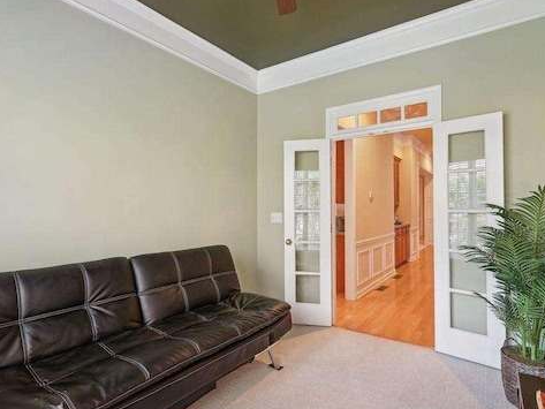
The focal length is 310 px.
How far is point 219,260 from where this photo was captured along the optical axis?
115 inches

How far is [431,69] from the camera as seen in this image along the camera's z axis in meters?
2.88

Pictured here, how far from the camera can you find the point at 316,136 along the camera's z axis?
11.8 feet

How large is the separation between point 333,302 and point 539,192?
7.16 ft

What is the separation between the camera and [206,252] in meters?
2.85

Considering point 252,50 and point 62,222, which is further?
point 252,50

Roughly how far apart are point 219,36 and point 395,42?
1779 millimetres

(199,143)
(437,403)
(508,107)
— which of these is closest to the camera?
(437,403)

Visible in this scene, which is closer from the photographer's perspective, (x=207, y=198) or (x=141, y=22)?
(x=141, y=22)

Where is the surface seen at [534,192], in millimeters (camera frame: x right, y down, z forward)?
(1909, -85, 2220)

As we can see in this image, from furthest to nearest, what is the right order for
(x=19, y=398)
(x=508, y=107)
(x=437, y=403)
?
1. (x=508, y=107)
2. (x=437, y=403)
3. (x=19, y=398)

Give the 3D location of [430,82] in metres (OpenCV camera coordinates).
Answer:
(1.49, -1.16, 2.88)

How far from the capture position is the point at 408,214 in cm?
759

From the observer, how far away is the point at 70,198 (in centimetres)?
227

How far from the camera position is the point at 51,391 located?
54.2 inches

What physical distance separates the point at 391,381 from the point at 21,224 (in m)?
2.87

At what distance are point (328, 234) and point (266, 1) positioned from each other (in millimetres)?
2354

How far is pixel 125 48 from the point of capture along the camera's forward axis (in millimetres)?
2590

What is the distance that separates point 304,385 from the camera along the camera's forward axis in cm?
231

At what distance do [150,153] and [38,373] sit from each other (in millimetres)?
1807

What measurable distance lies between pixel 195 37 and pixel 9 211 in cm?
227

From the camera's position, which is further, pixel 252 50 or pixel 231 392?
pixel 252 50

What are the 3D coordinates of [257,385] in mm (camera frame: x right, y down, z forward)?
(-112, 1362, 2316)
